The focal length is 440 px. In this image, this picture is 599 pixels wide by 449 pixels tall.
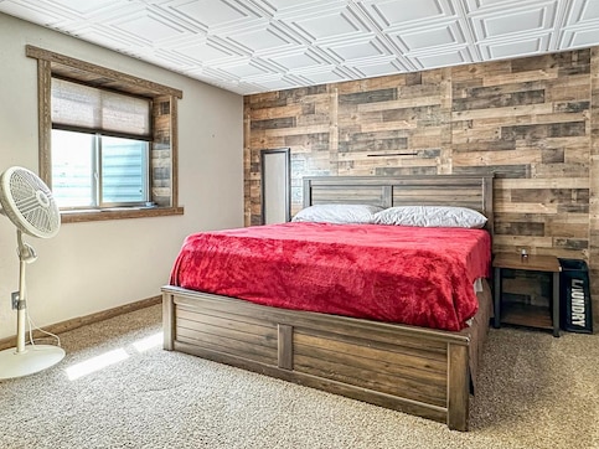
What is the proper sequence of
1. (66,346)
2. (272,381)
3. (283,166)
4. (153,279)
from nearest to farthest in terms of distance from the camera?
(272,381), (66,346), (153,279), (283,166)

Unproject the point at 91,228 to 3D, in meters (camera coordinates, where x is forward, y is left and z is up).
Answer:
(3.76, 1.80, -0.04)

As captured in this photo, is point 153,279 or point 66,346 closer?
point 66,346

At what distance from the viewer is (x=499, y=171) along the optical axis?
418 centimetres

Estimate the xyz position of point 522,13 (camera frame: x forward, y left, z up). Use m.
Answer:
(3.06, -1.54, 1.46)

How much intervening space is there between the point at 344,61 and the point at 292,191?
5.59 ft

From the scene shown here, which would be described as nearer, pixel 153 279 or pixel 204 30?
pixel 204 30

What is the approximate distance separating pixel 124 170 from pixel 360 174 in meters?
2.49

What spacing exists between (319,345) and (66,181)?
9.02 feet

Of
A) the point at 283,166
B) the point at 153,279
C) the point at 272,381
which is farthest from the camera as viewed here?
the point at 283,166

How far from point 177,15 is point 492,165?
3.07 meters

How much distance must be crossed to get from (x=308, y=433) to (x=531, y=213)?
10.3ft

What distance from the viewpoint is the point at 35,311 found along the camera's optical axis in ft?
10.9

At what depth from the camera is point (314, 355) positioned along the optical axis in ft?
8.06

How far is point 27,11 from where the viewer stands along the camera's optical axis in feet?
9.95

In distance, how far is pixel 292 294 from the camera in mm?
2526

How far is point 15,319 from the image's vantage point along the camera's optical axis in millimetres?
3204

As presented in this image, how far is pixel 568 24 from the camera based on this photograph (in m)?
3.26

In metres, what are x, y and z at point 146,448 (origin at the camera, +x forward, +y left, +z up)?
(1.86, 0.66, -0.97)

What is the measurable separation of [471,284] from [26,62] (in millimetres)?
3440

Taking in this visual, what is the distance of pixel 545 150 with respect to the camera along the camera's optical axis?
13.1ft

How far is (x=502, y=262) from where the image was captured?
12.1 ft

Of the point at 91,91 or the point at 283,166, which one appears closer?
the point at 91,91
